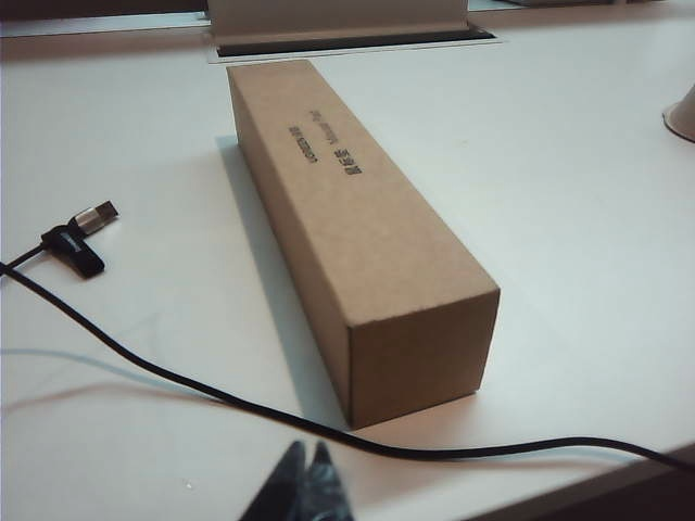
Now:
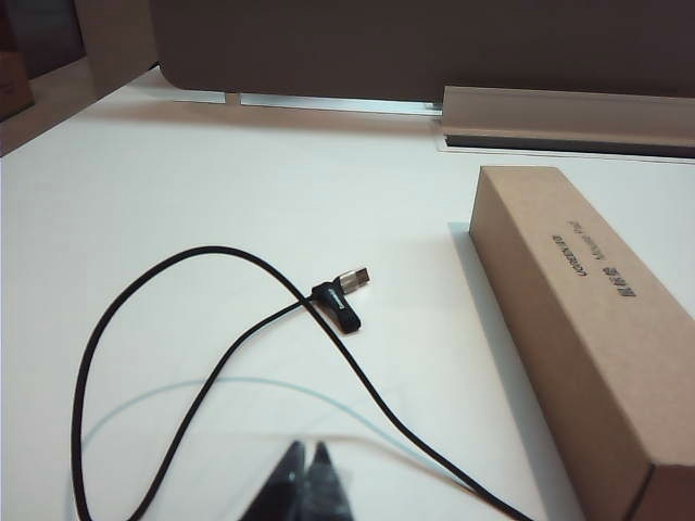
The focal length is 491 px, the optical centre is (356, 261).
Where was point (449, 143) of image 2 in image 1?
[221, 54]
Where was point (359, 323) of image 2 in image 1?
[103, 264]
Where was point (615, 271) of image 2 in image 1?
[345, 152]
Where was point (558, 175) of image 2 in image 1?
[308, 66]
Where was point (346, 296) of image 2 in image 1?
[88, 237]
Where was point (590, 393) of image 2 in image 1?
[314, 275]
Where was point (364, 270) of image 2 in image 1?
[107, 204]
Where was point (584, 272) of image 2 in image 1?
[315, 159]
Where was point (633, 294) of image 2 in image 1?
[359, 171]
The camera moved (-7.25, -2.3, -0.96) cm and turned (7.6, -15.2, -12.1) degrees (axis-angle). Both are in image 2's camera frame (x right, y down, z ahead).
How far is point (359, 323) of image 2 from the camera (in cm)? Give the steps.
Same point in image 1: (103, 264)
Lens distortion: small
Without the rotation = (103, 264) rotated by (-7.6, 15.2, 12.1) degrees = (248, 291)
Parallax in x = 248 - 359 = -111 px
Pixels from centre = 248 - 356 = -108 px
Depth = (focal length * move right - pixels from centre * move ahead) / parallax = (491 * (-7.25) - (-108) * (-0.96)) / (-111) = (-3559.75 - 103.68) / (-111) = -3663.43 / (-111) = 33.0 cm
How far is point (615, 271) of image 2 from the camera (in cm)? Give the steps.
Same point in image 1: (345, 152)
Lens distortion: small
Without the rotation = (345, 152) rotated by (-7.6, 15.2, 12.1) degrees = (493, 230)
Parallax in x = 493 - 615 = -122 px
Pixels from centre = 493 - 356 = 137 px
Depth = (focal length * move right - pixels from centre * move ahead) / parallax = (491 * (-7.25) - 137 * (-0.96)) / (-122) = (-3559.75 - (-131.52)) / (-122) = -3428.23 / (-122) = 28.1 cm
